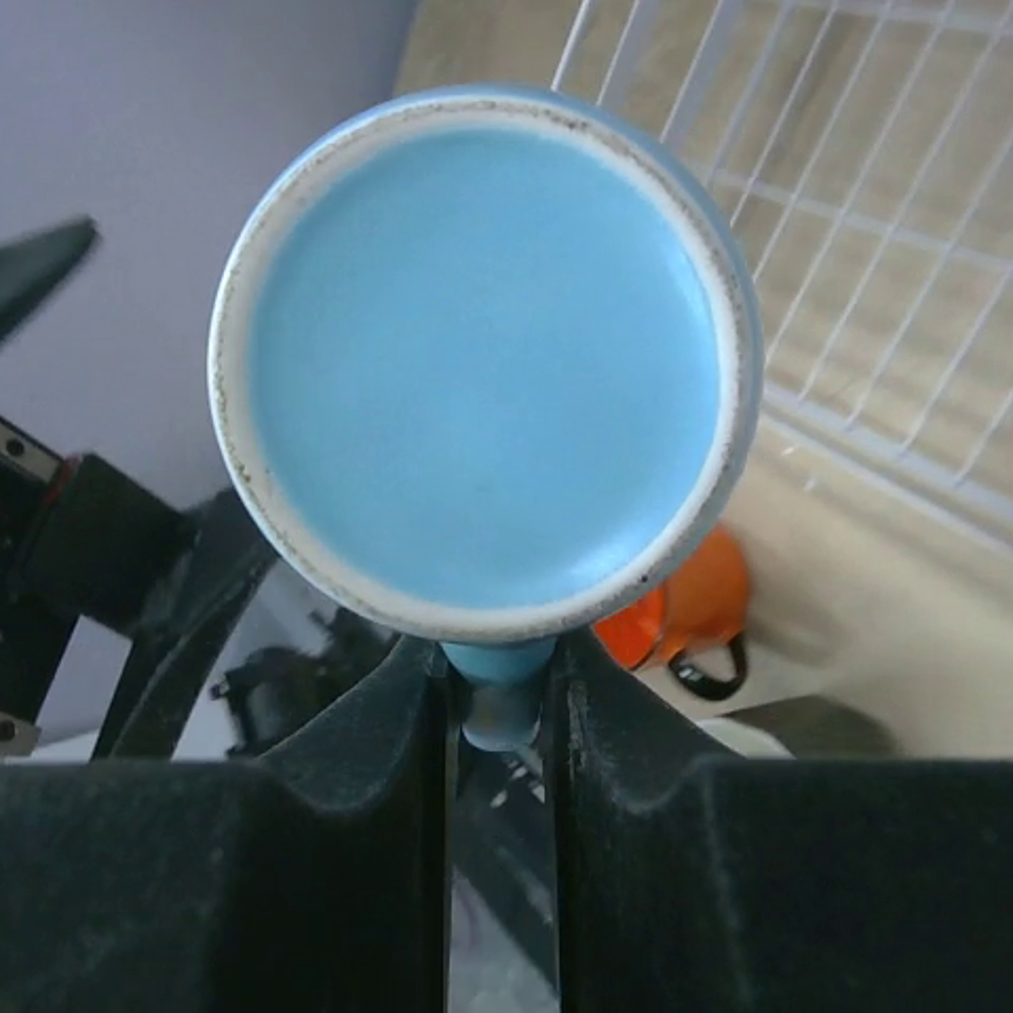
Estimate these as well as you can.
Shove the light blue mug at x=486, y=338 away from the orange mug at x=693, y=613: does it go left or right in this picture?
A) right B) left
B) left
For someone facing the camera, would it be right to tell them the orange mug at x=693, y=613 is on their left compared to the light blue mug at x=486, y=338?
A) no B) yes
B) yes
